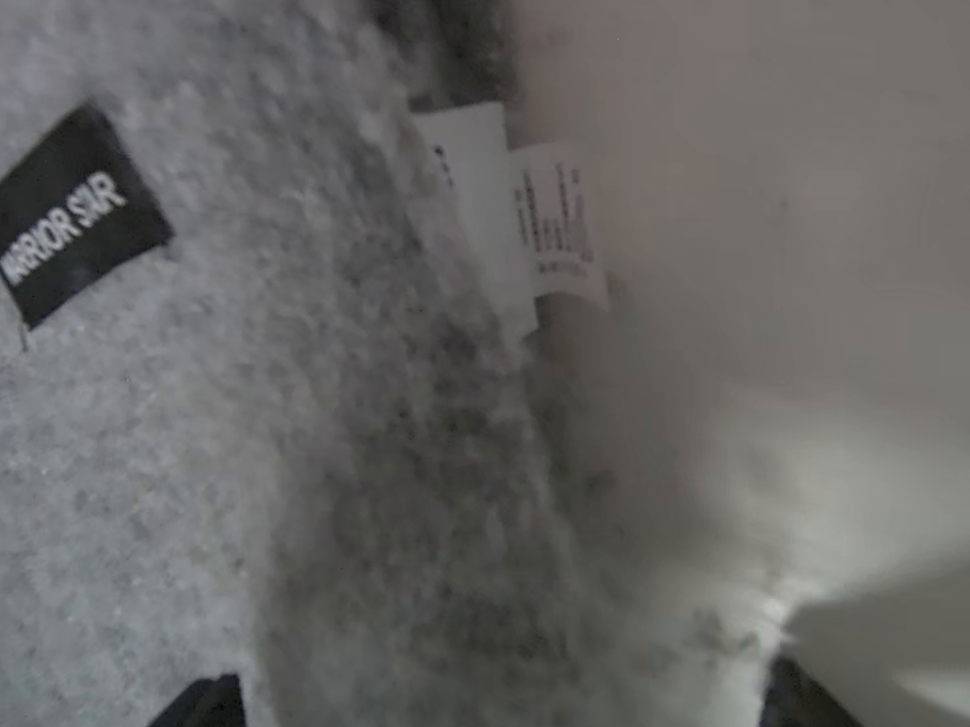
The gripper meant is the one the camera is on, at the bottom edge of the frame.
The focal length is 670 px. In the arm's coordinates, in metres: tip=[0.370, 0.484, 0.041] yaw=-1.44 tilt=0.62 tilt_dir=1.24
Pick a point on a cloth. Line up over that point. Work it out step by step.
Cloth: at (231, 470)
Spot straight below the gripper: (574, 619)
Error right in the image ≈ -0.040 m
Error up in the image ≈ 0.028 m
Image right, in the arm's axes = (cos(yaw), sin(yaw)) = (cos(-1.44), sin(-1.44)) = (0.130, -0.991)
Image up, in the arm's axes = (-sin(yaw), cos(yaw)) = (0.991, 0.130)
Move = error right × image right + error up × image up = -0.040 × (0.130, -0.991) + 0.028 × (0.991, 0.130) = (0.023, 0.043) m
Target = tip + move = (0.370, 0.484) + (0.023, 0.043) = (0.393, 0.527) m
Length of the move = √(0.023² + 0.043²) = 0.049 m
Lined up before moving (within 0.02 m)? 0.049 ≥ 0.02, so no
